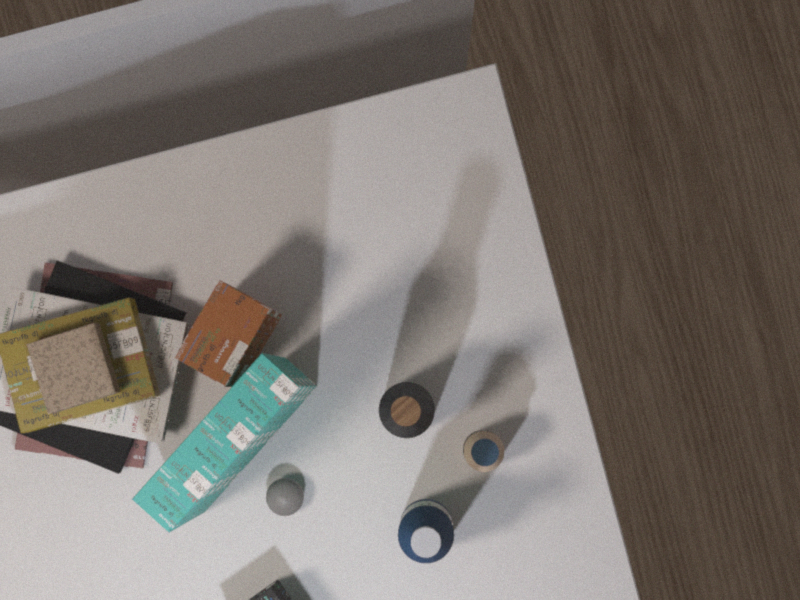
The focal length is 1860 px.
For the log: distance between the box at (73, 368) and point (790, 154) in m?
1.41 m.
How far are the bottle at (483, 450) and the ball at (284, 497) from each other in m?
0.23 m.
Along the viewing direction, how far away is the box at (73, 368) in m?
1.98 m.
Point (22, 384) and point (35, 299): distance in m?
0.10 m.
the depth at point (22, 384) in m?
2.02 m.
what depth is the bottle at (483, 450) at
(in m)
2.01 m.
Point (790, 154) farther than point (169, 460) by in m?
1.15 m.
Distance of point (169, 460) relative to point (758, 585) in m?
1.40 m.
